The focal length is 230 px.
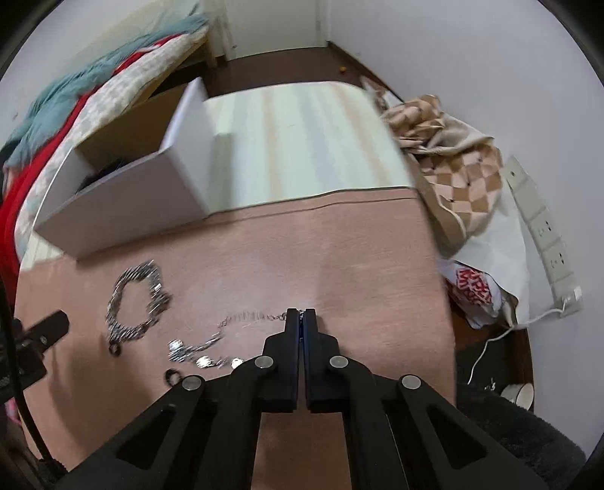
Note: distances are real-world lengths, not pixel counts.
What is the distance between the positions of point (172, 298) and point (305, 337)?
0.10 m

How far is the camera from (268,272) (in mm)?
143

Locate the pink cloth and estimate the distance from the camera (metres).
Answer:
(340, 241), 0.149 metres

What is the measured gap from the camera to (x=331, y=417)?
0.10 meters

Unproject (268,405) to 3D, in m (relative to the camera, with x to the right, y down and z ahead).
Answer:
(-0.010, 0.049, 0.064)

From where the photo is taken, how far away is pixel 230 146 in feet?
0.65

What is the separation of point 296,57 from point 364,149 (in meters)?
1.90

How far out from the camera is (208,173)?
17.1cm

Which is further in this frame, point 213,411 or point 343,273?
point 343,273

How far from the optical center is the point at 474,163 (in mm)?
426

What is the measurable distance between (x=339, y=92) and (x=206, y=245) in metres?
0.23

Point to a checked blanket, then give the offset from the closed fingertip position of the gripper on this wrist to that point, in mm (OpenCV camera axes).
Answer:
(453, 150), offset (382, -300, 319)

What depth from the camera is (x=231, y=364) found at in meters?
0.12

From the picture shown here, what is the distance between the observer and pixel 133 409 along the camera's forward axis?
0.10m

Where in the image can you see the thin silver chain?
[211,340]

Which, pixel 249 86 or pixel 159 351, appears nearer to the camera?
pixel 159 351

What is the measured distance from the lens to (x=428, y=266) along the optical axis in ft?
0.45

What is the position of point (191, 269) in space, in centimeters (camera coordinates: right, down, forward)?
(-7.5, 0.9, 14.6)

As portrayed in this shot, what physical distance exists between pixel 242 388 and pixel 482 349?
2.120ft

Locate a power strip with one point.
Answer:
(543, 229)

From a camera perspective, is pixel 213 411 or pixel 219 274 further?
pixel 219 274
